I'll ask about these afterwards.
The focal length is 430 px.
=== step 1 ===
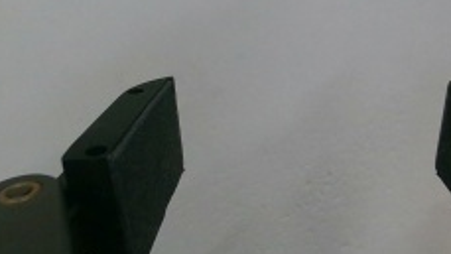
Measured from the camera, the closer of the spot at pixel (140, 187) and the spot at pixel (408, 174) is the spot at pixel (140, 187).
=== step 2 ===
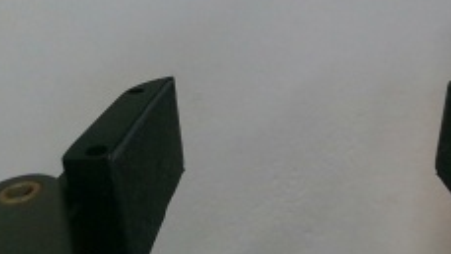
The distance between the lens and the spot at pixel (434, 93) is 20 centimetres.
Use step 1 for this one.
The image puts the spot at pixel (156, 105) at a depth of 10 centimetres.
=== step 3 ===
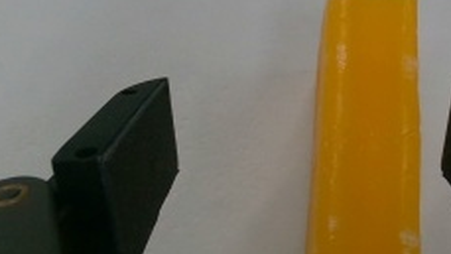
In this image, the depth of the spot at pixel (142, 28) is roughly 22 centimetres.
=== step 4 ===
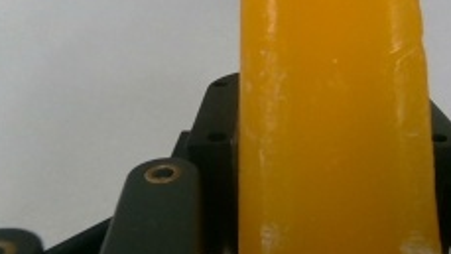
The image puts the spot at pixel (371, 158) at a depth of 7 centimetres.
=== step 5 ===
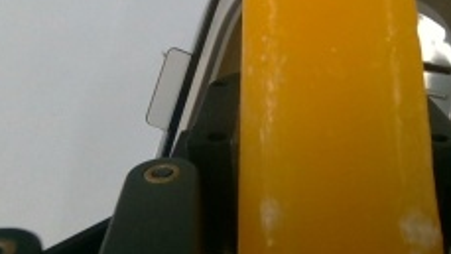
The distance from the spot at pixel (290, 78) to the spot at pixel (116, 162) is 12 centimetres.
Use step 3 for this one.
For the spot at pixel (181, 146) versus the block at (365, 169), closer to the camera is the block at (365, 169).
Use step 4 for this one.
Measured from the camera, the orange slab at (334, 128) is 7 centimetres away.
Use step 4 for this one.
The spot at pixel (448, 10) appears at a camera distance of 20 centimetres.
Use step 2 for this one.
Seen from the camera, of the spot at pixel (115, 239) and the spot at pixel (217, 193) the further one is the spot at pixel (217, 193).
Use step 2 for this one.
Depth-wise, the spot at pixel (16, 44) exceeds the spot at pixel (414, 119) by 5 centimetres.
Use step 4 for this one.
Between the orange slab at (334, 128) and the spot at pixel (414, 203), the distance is 2 centimetres.
